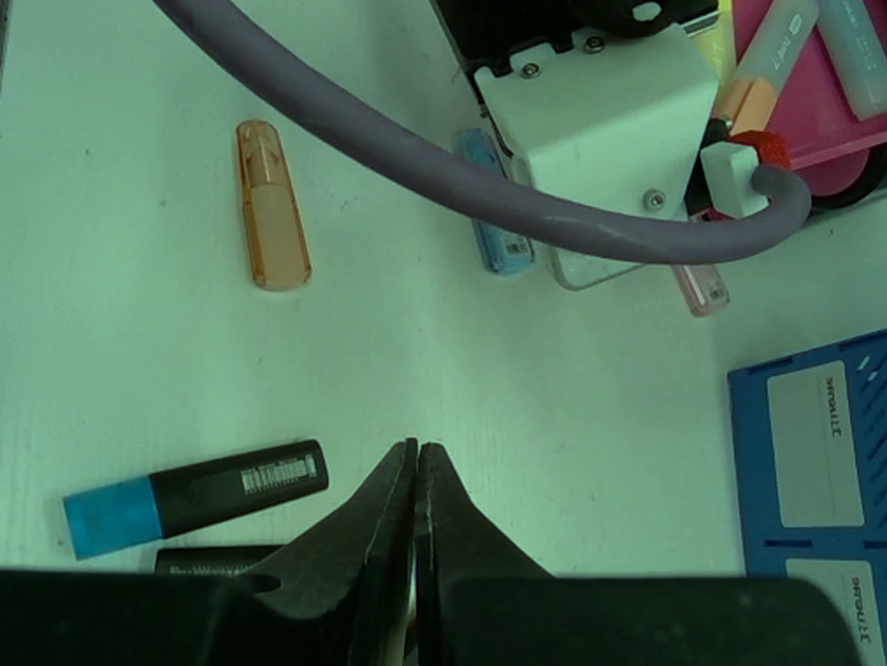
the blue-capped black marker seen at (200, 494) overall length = 10.5 centimetres.
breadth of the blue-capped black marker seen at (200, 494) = 2.7 centimetres.
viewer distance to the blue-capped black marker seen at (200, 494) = 28.3 centimetres.
